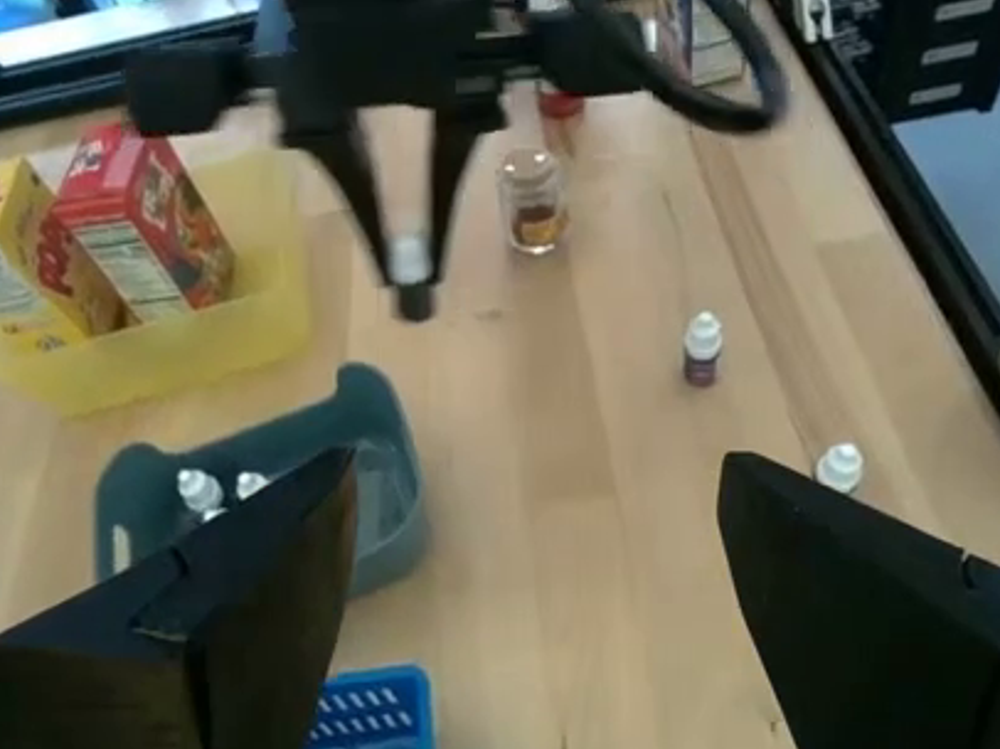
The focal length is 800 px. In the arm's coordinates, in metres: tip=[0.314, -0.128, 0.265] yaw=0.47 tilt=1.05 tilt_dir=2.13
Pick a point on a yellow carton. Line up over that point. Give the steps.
Yellow carton: pixel (8, 255)
Spot straight below the gripper: below the picture
Error right in the picture ≈ -0.284 m
Error up in the picture ≈ 0.254 m
Picture right, in the arm's axes = (cos(yaw), sin(yaw)) = (cos(0.47), sin(0.47)) = (0.892, 0.453)
Picture up, in the arm's axes = (-sin(yaw), cos(yaw)) = (-0.453, 0.892)
Move = error right × picture right + error up × picture up = -0.284 × (0.892, 0.453) + 0.254 × (-0.453, 0.892) = (-0.368, 0.098) m
Target = tip + move = (0.314, -0.128) + (-0.368, 0.098) = (-0.054, -0.030) m
Length of the move = √((-0.368)² + 0.098²) = 0.381 m
Lined up to begin with (within 0.02 m)? 0.381 ≥ 0.02, so no
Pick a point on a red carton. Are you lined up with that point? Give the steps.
Red carton: pixel (136, 215)
Spot straight below the gripper: below the picture
Error right in the picture ≈ -0.213 m
Error up in the picture ≈ 0.271 m
Picture right, in the arm's axes = (cos(yaw), sin(yaw)) = (cos(0.47), sin(0.47)) = (0.892, 0.453)
Picture up, in the arm's axes = (-sin(yaw), cos(yaw)) = (-0.453, 0.892)
Move = error right × picture right + error up × picture up = -0.213 × (0.892, 0.453) + 0.271 × (-0.453, 0.892) = (-0.313, 0.145) m
Target = tip + move = (0.314, -0.128) + (-0.313, 0.145) = (0.001, 0.017) m
Length of the move = √((-0.313)² + 0.145²) = 0.345 m
Lined up (within 0.02 m)? 0.345 ≥ 0.02, so no
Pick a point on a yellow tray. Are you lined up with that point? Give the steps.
Yellow tray: pixel (163, 358)
Spot straight below the gripper: below the picture
Error right in the picture ≈ -0.223 m
Error up in the picture ≈ 0.232 m
Picture right, in the arm's axes = (cos(yaw), sin(yaw)) = (cos(0.47), sin(0.47)) = (0.892, 0.453)
Picture up, in the arm's axes = (-sin(yaw), cos(yaw)) = (-0.453, 0.892)
Move = error right × picture right + error up × picture up = -0.223 × (0.892, 0.453) + 0.232 × (-0.453, 0.892) = (-0.304, 0.106) m
Target = tip + move = (0.314, -0.128) + (-0.304, 0.106) = (0.010, -0.022) m
Length of the move = √((-0.304)² + 0.106²) = 0.322 m
Lined up (within 0.02 m)? 0.322 ≥ 0.02, so no
